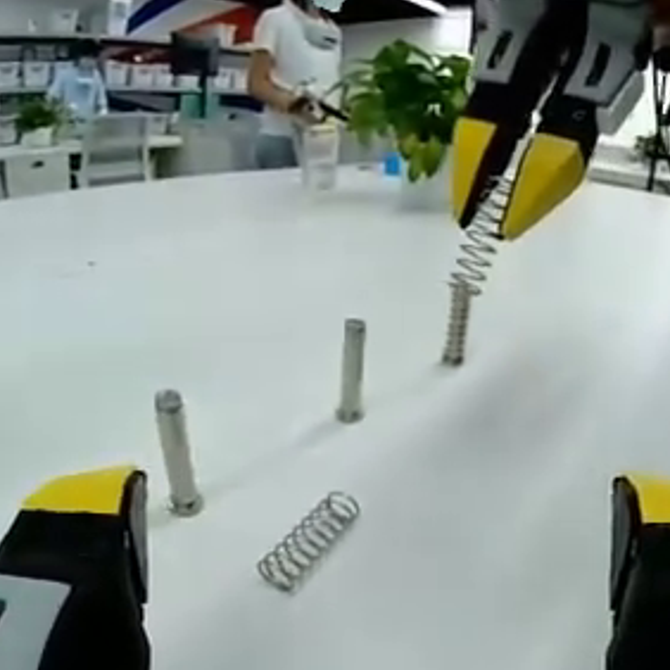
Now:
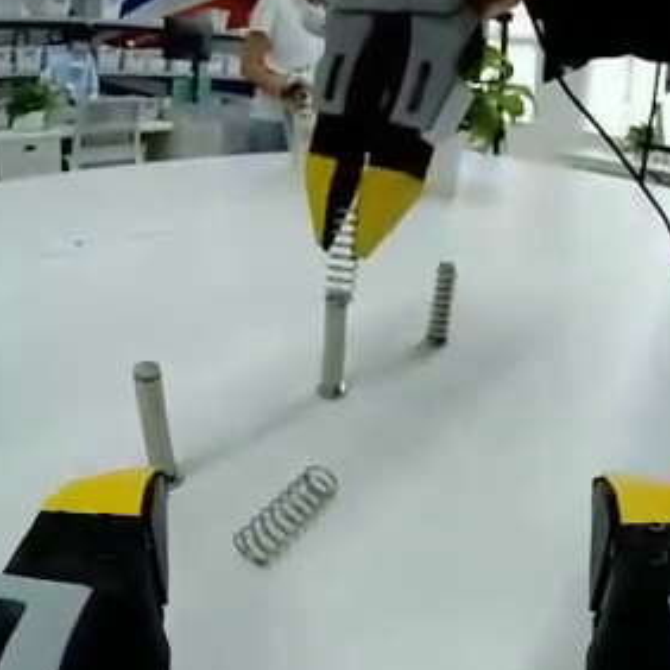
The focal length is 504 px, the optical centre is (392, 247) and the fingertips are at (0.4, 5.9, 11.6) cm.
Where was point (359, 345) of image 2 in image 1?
[377, 368]
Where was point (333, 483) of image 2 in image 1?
[355, 508]
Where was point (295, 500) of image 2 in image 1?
[318, 525]
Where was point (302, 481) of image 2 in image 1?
[324, 506]
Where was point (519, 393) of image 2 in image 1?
[536, 410]
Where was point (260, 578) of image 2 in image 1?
[283, 603]
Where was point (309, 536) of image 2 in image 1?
[332, 561]
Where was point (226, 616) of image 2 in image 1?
[251, 641]
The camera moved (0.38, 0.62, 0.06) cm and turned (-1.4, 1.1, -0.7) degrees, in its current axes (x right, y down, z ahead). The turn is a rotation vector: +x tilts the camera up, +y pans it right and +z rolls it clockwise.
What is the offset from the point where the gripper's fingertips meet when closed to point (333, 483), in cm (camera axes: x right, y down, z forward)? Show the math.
Same point in image 1: (355, 508)
Lens distortion: large, but it has little effect on this depth
Without the rotation = (355, 508) rotated by (1.4, -1.1, 0.7) degrees = (343, 492)
Shift in x = 343 - 333 = 10 px
Pixels from centre = 343 - 392 = -49 px
Depth = (focal length * move right - pixels from centre * move ahead) / shift = (504 * 0.38 - (-49) * 0.06) / 10 = (191.52 - (-2.94)) / 10 = 194.46 / 10 = 19.4 cm
Right of the camera ≈ -2.5 cm
Down from the camera ≈ 9.8 cm
From the fingertips = (right, down, depth) - fingertips = (-2.5, 9.8, 19.4) - (0.4, 5.9, 11.6) = (-2.9, 3.9, 7.8) cm
Between the fingers? no
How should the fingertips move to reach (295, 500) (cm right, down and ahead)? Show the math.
Same point in image 1: (318, 525)
Lens distortion: large, but it has little effect on this depth
Without the rotation = (318, 525) rotated by (1.4, -1.1, 0.7) degrees = (306, 509)
Shift in x = 306 - 295 = 11 px
Pixels from centre = 306 - 392 = -86 px
Depth = (focal length * move right - pixels from centre * move ahead) / shift = (504 * 0.38 - (-86) * 0.06) / 11 = (191.52 - (-5.16)) / 11 = 196.68 / 11 = 17.9 cm
Right of the camera ≈ -3.8 cm
Down from the camera ≈ 10.0 cm
From the fingertips = (right, down, depth) - fingertips = (-3.8, 10.0, 17.9) - (0.4, 5.9, 11.6) = (-4.2, 4.1, 6.3) cm
Between the fingers? no
